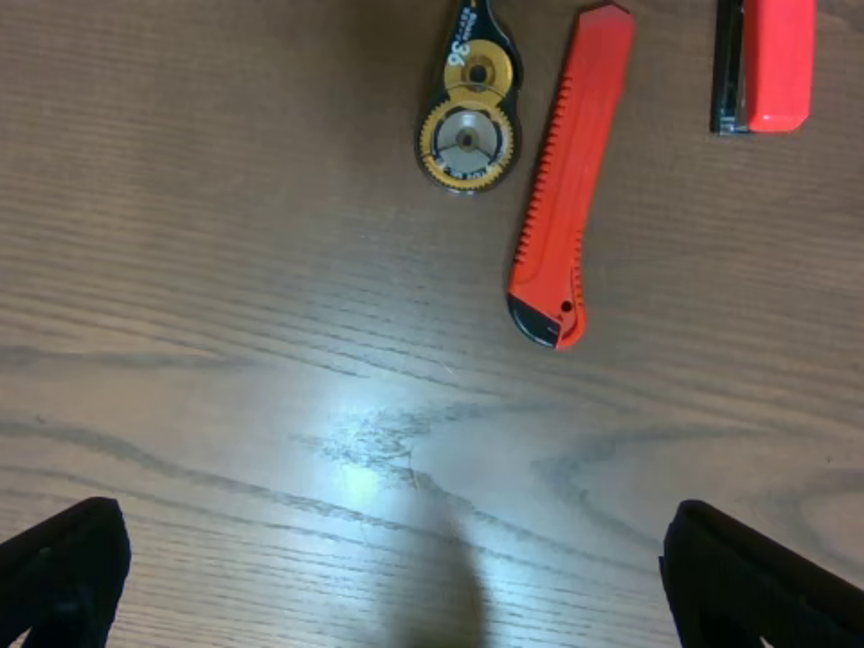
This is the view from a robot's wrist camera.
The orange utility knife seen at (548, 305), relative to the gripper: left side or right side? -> Relative to the gripper, the orange utility knife seen at (548, 305) is on the right.
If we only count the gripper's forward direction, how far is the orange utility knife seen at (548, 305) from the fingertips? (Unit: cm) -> Along the tool axis, the orange utility knife seen at (548, 305) sits beyond the tool tip by 16.8 centimeters.
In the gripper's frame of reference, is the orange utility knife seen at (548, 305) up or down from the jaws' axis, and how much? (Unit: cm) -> In the end effector's frame, the vertical correction needed to align with the orange utility knife seen at (548, 305) is 3.5 centimeters down.
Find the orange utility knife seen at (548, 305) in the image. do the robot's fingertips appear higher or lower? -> In the image, the robot's fingertips appear lower than the orange utility knife seen at (548, 305).
